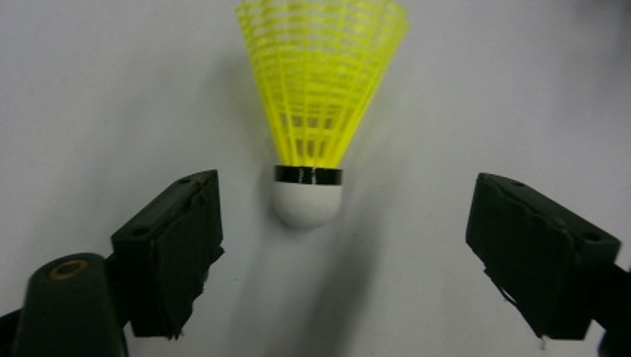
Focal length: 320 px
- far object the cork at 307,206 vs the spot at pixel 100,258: the cork at 307,206
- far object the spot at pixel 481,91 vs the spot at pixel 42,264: the spot at pixel 481,91
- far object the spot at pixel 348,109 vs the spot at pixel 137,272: the spot at pixel 348,109
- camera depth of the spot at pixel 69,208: 0.127 metres
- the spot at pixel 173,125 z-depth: 0.139 metres
